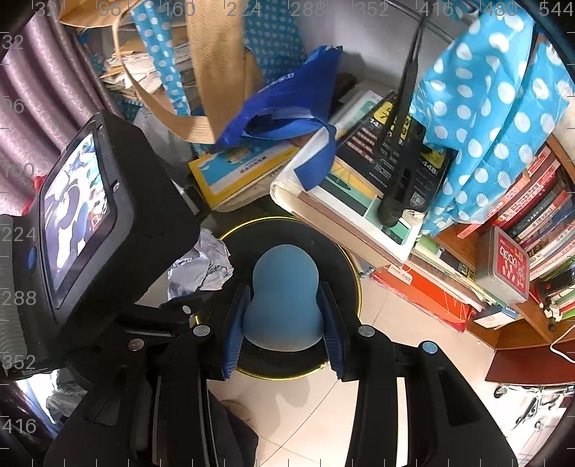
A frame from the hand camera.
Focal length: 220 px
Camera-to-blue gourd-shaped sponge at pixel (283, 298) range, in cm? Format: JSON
{"estimate_cm": 9.4}

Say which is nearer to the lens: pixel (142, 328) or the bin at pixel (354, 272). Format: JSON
{"estimate": "pixel (142, 328)"}

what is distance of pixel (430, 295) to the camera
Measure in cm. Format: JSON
{"estimate_cm": 45.1}

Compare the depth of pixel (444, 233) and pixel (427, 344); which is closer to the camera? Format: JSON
{"estimate": "pixel (427, 344)"}

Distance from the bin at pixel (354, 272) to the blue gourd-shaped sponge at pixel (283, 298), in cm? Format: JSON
{"estimate_cm": 23.8}

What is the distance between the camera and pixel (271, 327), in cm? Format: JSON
{"estimate_cm": 8.8}

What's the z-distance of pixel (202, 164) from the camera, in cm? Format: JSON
{"estimate_cm": 42.5}

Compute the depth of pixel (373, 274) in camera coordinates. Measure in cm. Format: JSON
{"estimate_cm": 52.8}

